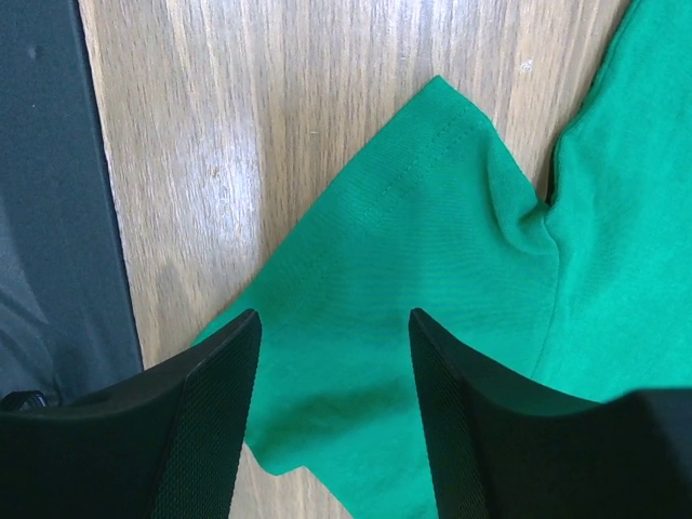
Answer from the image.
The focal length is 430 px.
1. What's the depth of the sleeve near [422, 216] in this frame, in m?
That's 0.160 m.
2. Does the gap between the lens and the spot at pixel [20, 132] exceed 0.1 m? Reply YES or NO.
YES
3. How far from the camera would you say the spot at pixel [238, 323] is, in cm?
Somewhere near 13.1 cm.
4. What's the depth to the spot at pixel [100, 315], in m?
Roughly 0.174 m.
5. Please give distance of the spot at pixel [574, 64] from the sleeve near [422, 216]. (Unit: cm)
7.2 cm
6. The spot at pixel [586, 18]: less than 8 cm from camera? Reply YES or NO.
NO
